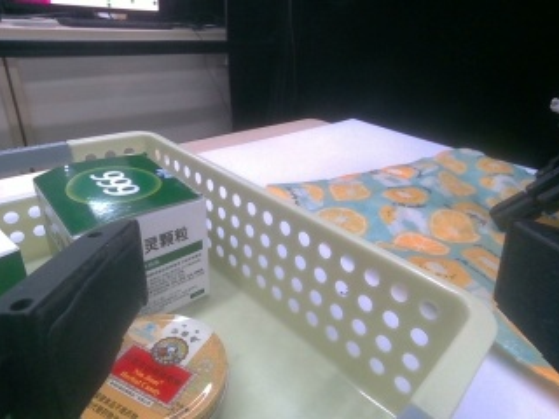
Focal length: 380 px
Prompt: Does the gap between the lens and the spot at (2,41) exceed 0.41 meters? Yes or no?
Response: Yes

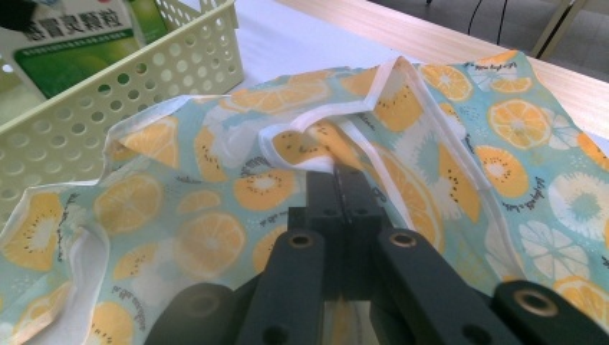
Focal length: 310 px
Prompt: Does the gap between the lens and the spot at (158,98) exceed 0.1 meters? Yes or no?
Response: Yes

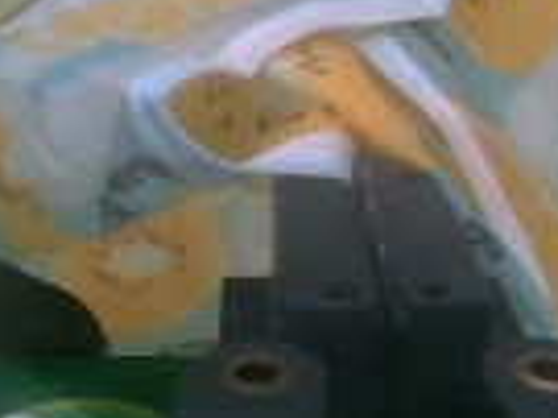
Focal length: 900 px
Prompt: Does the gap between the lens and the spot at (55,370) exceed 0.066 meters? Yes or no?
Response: Yes

